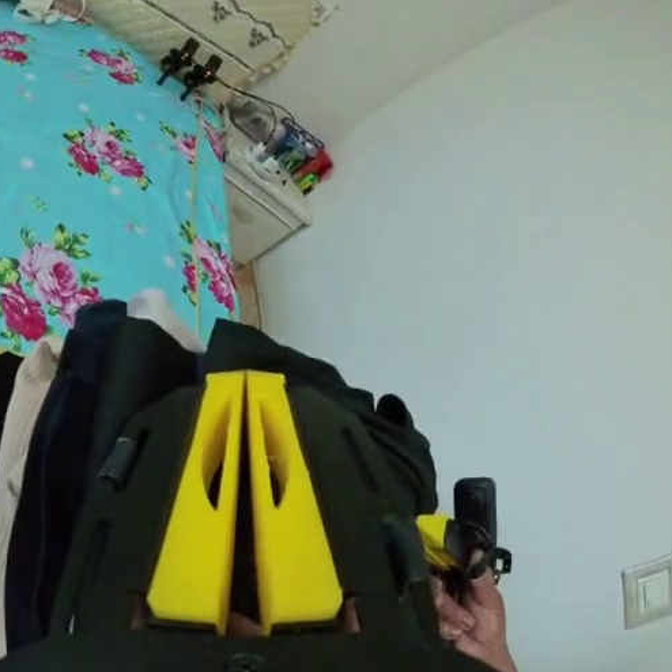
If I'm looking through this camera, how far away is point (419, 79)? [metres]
1.60 metres
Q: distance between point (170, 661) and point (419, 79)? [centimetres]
205 centimetres
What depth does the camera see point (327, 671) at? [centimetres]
4 centimetres
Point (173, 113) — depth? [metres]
1.03 metres
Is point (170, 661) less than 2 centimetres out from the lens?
no
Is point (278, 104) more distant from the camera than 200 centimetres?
no
